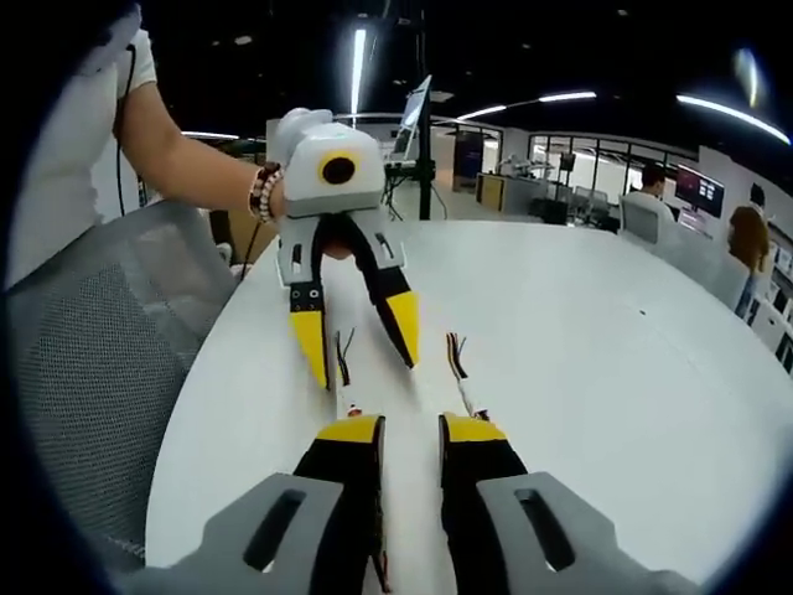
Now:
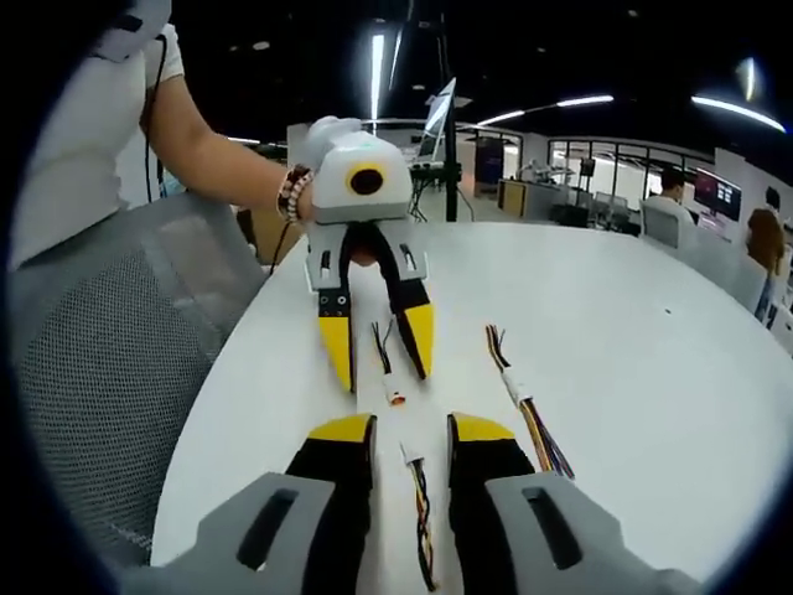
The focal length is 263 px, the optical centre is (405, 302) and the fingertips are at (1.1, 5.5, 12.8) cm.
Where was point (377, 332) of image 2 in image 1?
[338, 343]
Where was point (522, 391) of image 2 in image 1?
[476, 403]
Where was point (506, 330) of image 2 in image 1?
[467, 337]
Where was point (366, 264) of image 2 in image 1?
[340, 257]
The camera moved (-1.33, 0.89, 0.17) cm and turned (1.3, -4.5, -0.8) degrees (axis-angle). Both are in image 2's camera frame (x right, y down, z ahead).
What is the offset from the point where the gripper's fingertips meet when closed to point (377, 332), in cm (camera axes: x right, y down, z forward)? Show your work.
Match in image 1: (338, 343)
Lens distortion: too large to triangulate
Depth ≈ 23.7 cm
Right of the camera = (x − centre x) × depth ÷ focal length = (377 − 405) × 23.7 ÷ 263 = -2.5 cm
Down from the camera = (y − centre y) × depth ÷ focal length = (332 − 302) × 23.7 ÷ 263 = 2.7 cm
From the fingertips = (right, down, depth) − fingertips = (-2.5, 2.7, 23.7) − (1.1, 5.5, 12.8) = (-3.6, -2.8, 10.9) cm
Between the fingers? no
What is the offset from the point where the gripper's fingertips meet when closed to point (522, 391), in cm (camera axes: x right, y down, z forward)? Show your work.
Match in image 1: (476, 403)
Lens distortion: too large to triangulate
Depth ≈ 16.0 cm
Right of the camera ≈ 8.0 cm
Down from the camera ≈ 6.1 cm
From the fingertips = (right, down, depth) − fingertips = (8.0, 6.1, 16.0) − (1.1, 5.5, 12.8) = (6.9, 0.6, 3.2) cm
Between the fingers? no
